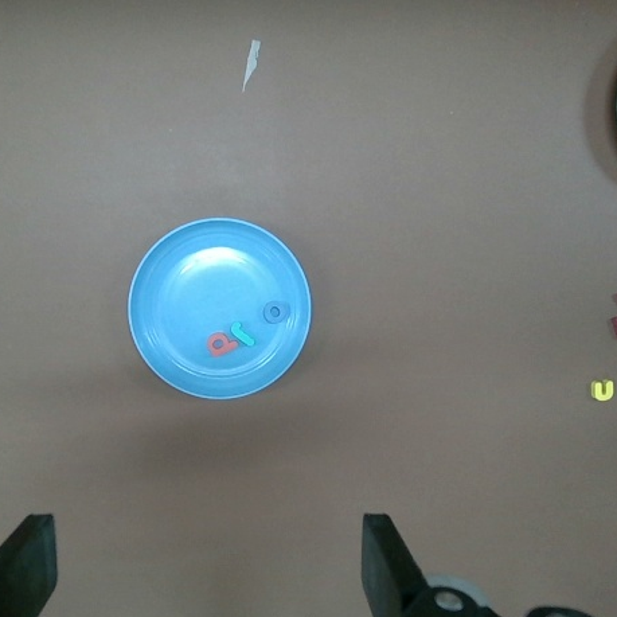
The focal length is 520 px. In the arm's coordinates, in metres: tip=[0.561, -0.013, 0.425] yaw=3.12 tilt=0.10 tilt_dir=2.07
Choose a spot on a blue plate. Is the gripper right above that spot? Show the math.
Blue plate: at (219, 295)
Where the gripper would land: (216, 318)
Error right in the image ≈ 0.005 m
Error up in the image ≈ 0.026 m
Image right, in the arm's axes = (cos(yaw), sin(yaw)) = (cos(3.12), sin(3.12)) = (-1.000, 0.022)
Image up, in the arm's axes = (-sin(yaw), cos(yaw)) = (-0.022, -1.000)
Move = error right × image right + error up × image up = 0.005 × (-1.000, 0.022) + 0.026 × (-0.022, -1.000) = (-0.006, -0.026) m
New position = tip + move = (0.561, -0.013) + (-0.006, -0.026) = (0.555, -0.039) m
Distance to move = √((-0.006)² + (-0.026)²) = 0.027 m
Lined up (within 0.02 m)? 0.027 ≥ 0.02, so no
